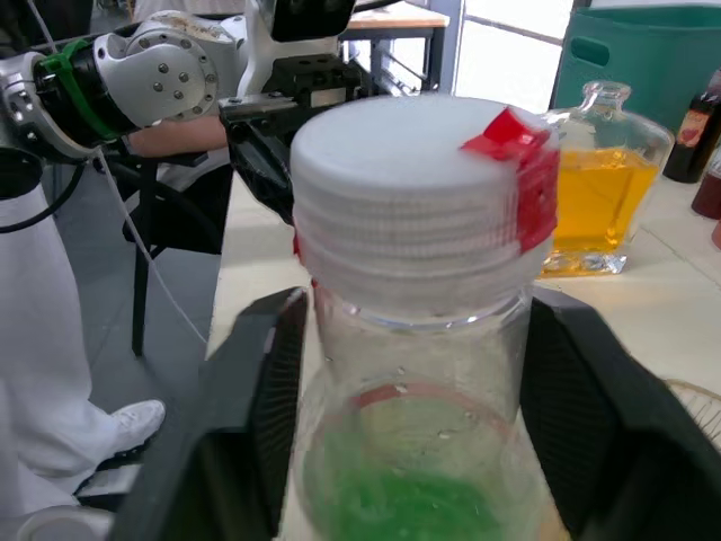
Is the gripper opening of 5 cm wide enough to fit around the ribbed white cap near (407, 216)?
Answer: yep
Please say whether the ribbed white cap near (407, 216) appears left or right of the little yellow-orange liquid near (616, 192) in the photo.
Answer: left
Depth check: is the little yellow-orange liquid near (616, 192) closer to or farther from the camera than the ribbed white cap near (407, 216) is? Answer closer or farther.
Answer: farther
